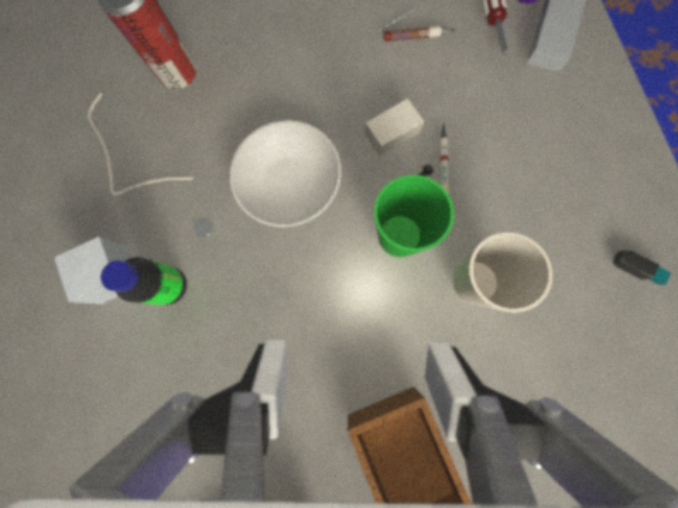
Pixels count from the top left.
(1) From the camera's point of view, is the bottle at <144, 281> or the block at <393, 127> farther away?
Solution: The block.
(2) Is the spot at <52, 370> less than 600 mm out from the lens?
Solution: Yes.
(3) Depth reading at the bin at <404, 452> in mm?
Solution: 413 mm.
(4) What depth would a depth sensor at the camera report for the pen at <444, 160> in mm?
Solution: 464 mm.
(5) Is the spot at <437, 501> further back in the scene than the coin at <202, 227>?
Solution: No.
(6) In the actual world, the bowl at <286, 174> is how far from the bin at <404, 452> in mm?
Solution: 354 mm.
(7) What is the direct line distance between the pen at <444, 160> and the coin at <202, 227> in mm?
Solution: 312 mm.
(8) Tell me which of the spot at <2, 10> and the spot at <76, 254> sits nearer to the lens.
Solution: The spot at <76, 254>.
